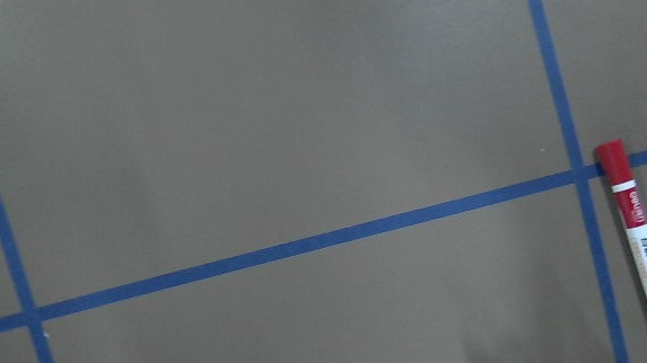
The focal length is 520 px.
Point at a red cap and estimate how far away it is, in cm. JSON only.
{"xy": [613, 158], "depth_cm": 36.9}
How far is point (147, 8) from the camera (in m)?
0.356
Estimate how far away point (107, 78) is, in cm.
35.7
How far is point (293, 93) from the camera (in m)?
0.365
